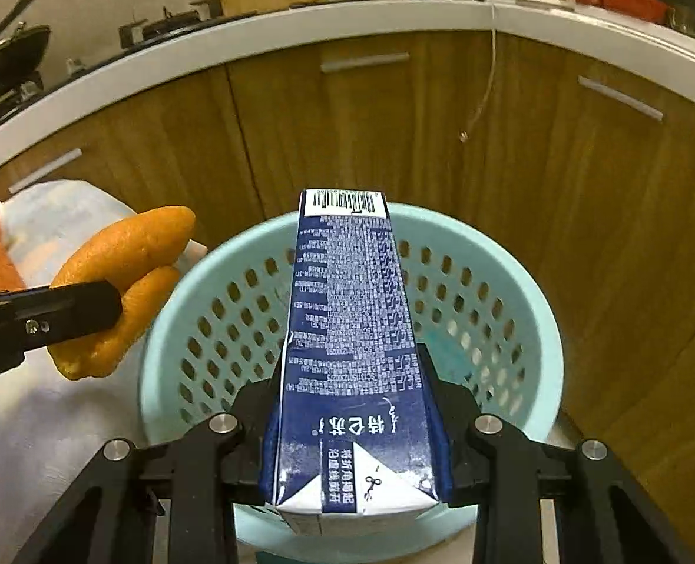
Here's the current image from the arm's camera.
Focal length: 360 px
Which of these two is further from the camera: the point at (330, 549), the point at (230, 78)?
=> The point at (230, 78)
Which of these two is further from the camera: the point at (244, 229), the point at (386, 346)?
=> The point at (244, 229)
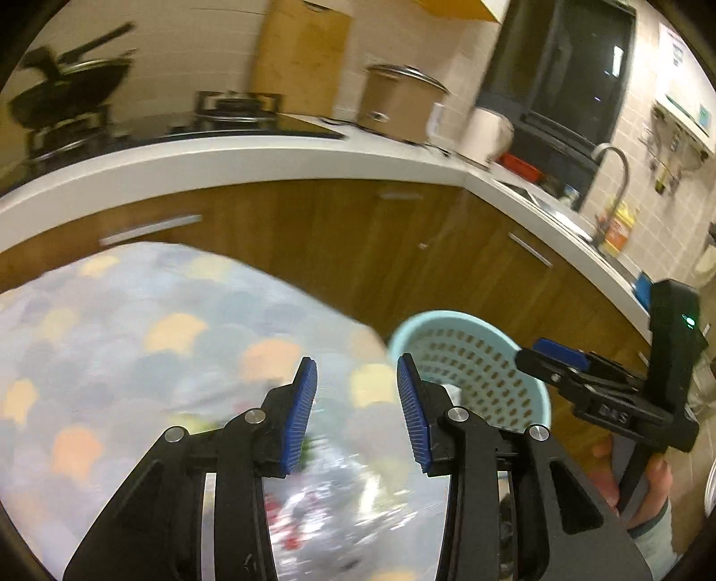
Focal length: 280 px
Which of these two is further from the camera: the point at (142, 295), the point at (136, 408)?
=> The point at (142, 295)
Which of these two is further from the camera: the point at (396, 452), the point at (445, 110)?
=> The point at (445, 110)
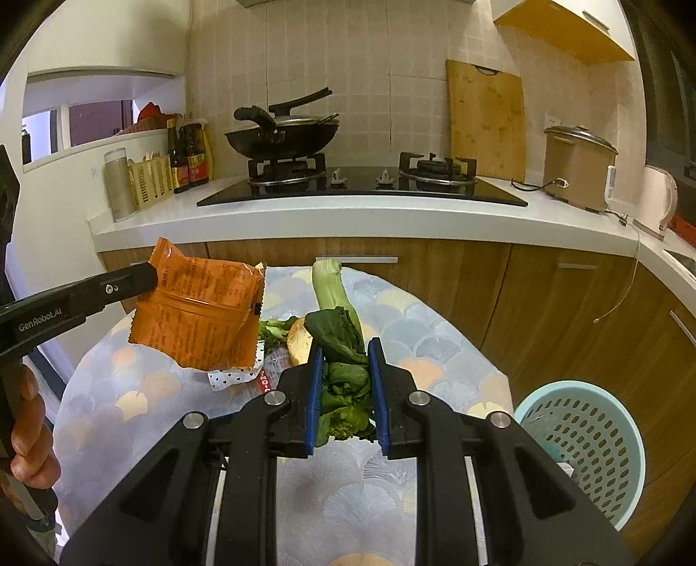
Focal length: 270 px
Which of these two is further from the camera: the point at (458, 160), the point at (167, 259)?
=> The point at (458, 160)
Which of these two is further from the camera: the point at (367, 375), the point at (223, 277)?
=> The point at (223, 277)
